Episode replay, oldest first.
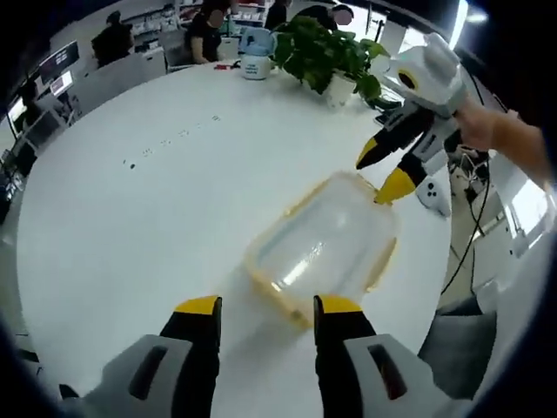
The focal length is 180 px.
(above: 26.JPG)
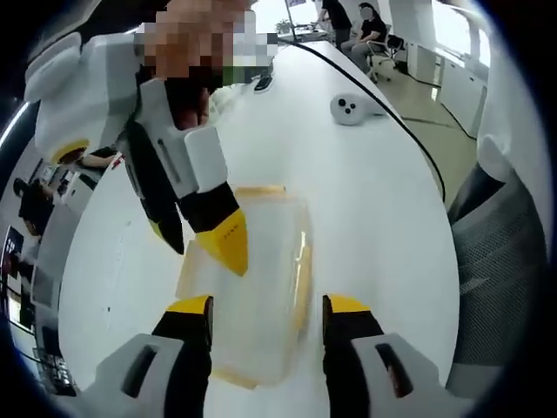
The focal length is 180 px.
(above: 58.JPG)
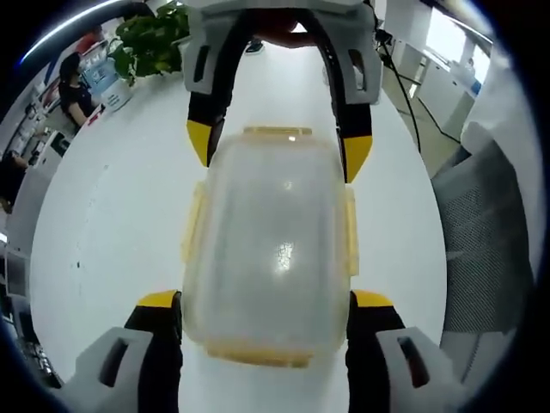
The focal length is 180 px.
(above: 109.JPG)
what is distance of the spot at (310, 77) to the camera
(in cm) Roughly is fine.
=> 33 cm
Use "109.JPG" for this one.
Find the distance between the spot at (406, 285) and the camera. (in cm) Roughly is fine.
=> 15 cm
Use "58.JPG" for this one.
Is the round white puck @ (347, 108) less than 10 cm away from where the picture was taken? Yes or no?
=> no
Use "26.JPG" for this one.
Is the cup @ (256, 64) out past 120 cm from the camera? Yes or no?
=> no
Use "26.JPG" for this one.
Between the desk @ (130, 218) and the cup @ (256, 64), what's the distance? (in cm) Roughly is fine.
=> 62 cm
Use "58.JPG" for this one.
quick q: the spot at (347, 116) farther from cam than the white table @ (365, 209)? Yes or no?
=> yes
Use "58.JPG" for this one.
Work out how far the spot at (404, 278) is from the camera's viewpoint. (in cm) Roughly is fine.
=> 16 cm
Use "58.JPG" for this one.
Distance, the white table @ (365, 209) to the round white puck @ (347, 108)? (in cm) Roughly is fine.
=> 21 cm
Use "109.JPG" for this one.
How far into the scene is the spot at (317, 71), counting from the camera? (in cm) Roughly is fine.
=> 34 cm
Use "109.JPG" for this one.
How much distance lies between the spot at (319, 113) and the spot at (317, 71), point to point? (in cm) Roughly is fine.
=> 19 cm
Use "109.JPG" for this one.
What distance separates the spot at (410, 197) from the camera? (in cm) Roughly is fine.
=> 20 cm
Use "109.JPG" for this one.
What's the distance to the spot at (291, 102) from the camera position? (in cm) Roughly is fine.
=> 28 cm
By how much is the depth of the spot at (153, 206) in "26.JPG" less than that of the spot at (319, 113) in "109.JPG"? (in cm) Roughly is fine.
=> 4 cm
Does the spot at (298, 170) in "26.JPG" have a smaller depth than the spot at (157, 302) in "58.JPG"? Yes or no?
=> no
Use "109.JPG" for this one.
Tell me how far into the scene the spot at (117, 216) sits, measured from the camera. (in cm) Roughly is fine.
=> 21 cm
